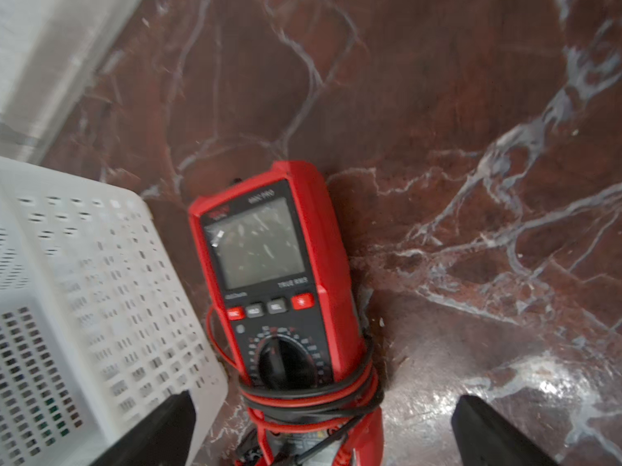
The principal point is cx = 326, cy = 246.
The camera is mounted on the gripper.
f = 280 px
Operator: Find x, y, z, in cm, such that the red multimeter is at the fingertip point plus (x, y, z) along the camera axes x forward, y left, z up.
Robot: (5.2, 3.0, 6.0)
